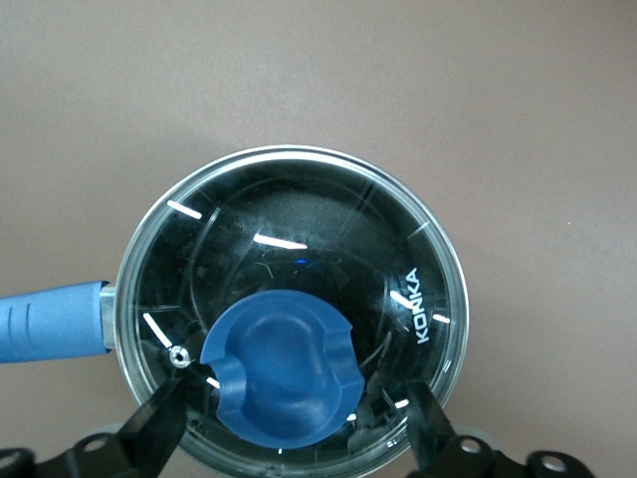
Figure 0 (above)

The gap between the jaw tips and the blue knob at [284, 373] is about 1.9 centimeters.
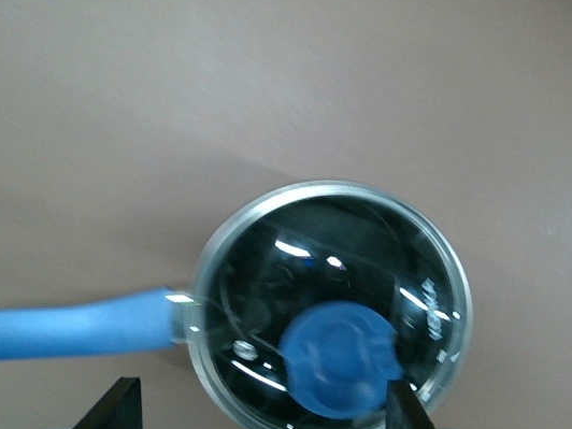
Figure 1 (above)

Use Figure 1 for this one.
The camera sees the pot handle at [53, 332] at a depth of 23.6 centimeters.
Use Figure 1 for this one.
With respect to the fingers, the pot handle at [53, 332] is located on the left.
